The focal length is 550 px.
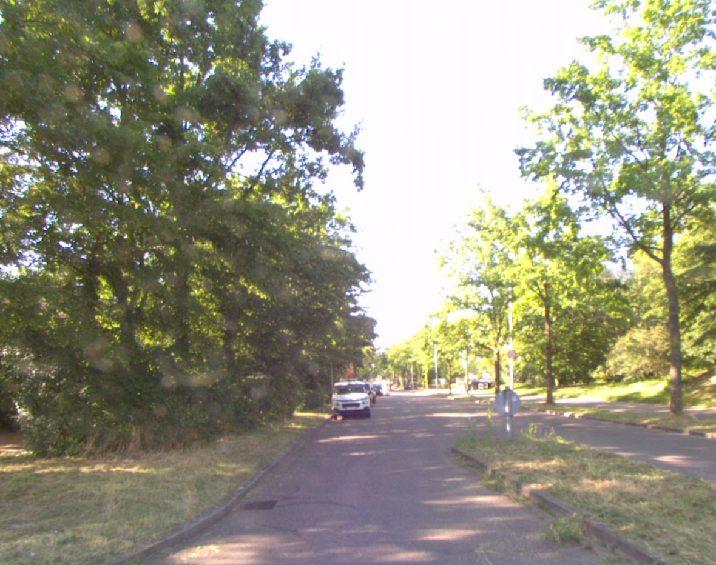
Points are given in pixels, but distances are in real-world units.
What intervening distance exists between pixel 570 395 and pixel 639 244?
80.5 ft

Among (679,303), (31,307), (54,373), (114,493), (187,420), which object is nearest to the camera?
(114,493)

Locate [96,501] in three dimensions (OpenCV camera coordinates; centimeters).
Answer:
(-372, 308, 744)

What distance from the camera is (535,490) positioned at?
701cm

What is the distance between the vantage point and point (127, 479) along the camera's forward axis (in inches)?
359

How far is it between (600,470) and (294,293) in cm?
1284

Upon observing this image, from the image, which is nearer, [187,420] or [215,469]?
[215,469]

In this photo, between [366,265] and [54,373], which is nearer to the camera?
[54,373]

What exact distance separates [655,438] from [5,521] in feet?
48.9

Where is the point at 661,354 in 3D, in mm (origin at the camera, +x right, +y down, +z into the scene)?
(17646, 4244, 31668)

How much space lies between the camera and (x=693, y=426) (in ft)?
51.9

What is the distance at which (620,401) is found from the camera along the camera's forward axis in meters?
31.0

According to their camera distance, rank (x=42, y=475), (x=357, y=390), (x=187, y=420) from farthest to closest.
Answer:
(x=357, y=390) > (x=187, y=420) > (x=42, y=475)

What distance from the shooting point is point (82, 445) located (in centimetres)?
1092

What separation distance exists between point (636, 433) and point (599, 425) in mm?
3081

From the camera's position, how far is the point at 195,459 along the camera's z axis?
11244 mm

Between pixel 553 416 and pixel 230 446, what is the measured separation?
1596 cm

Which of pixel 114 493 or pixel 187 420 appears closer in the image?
pixel 114 493

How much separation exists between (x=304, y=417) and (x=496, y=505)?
18.2m

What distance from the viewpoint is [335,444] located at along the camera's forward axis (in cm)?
1527

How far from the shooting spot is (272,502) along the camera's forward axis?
308 inches

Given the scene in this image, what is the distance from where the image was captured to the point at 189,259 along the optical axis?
10797 millimetres

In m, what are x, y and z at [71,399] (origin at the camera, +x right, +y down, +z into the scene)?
(-5.77, 2.37, 10.95)
